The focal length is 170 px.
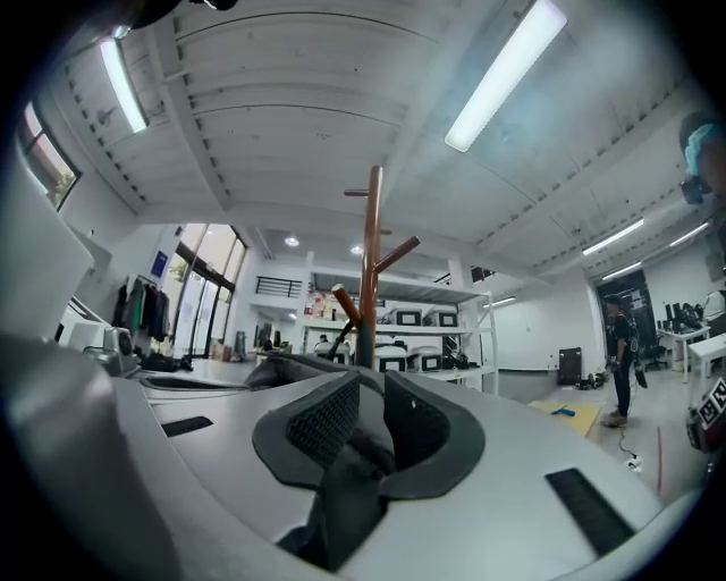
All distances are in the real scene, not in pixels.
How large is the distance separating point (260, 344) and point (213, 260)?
349.7cm

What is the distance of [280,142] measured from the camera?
114.3 cm

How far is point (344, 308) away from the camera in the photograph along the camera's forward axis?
0.758 feet

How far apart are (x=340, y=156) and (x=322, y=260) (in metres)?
5.524

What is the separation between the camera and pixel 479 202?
1.744 metres

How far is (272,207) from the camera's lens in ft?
6.102

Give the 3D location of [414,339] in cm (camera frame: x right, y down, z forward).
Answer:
(143.8, 161.3, 539.5)

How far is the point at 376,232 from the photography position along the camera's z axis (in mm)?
327

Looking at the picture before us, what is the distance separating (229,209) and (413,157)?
2.219 metres

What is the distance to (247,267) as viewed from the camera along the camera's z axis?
5.869 meters

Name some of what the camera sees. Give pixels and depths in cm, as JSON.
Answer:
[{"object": "rack", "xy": [371, 272], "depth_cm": 29.6}]

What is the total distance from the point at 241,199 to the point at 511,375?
291.87 inches

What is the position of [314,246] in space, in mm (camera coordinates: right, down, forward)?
(-2096, -1648, 6138)

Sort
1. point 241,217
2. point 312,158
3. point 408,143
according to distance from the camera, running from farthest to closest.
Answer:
point 241,217
point 312,158
point 408,143

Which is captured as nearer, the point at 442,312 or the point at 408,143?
the point at 408,143

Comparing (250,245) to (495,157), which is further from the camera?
(250,245)

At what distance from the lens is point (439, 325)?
5.063 feet

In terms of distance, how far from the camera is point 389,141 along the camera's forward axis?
1194mm
